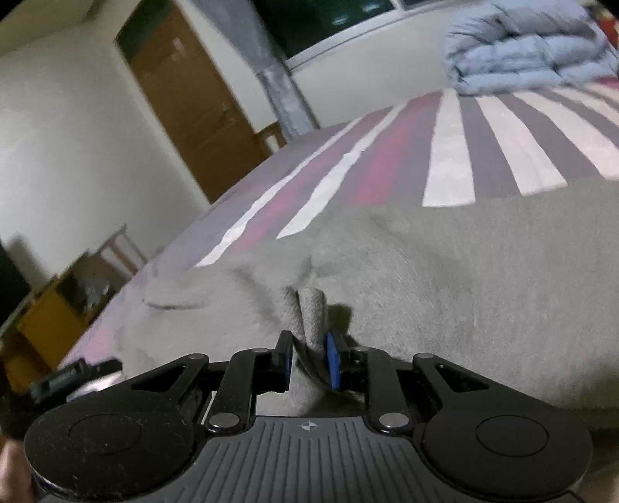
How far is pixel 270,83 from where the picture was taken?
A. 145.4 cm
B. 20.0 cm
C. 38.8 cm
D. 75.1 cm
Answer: A
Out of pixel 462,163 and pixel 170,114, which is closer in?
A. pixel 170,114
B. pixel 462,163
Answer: B
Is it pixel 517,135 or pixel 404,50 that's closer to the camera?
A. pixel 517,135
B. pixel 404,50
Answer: A
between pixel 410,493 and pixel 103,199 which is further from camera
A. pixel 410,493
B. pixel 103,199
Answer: B
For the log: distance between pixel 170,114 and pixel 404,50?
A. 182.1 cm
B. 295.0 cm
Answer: A
